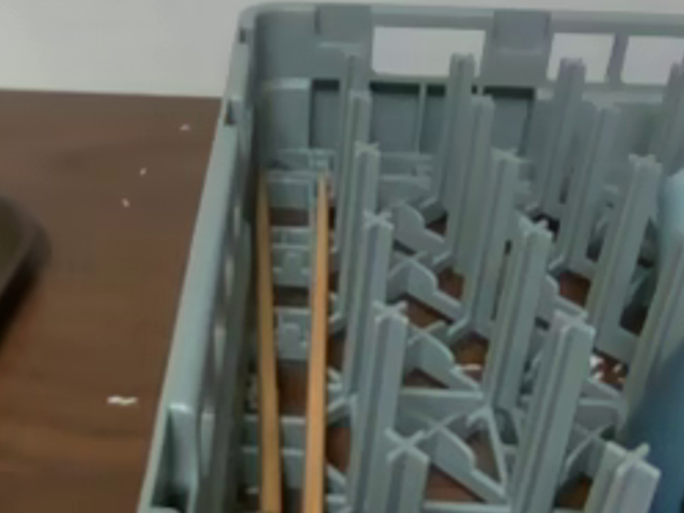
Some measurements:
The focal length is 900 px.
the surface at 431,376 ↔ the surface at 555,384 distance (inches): 4
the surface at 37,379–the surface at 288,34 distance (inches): 9
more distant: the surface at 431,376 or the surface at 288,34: surface at 288,34
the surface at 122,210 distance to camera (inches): 19
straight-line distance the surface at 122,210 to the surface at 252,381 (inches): 7
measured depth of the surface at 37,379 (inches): 14
